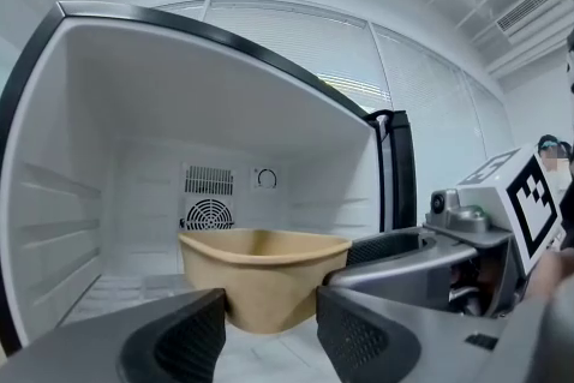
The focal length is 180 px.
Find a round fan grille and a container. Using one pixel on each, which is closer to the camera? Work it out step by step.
Round fan grille: pixel (209, 214), depth ≈ 30.7 cm
Container: pixel (270, 273), depth ≈ 8.2 cm
Comparison: 8.2 < 30.7
Closer to the camera: container
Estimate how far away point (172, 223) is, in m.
0.283
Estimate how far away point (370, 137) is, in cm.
24.9
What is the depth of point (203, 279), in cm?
10.0
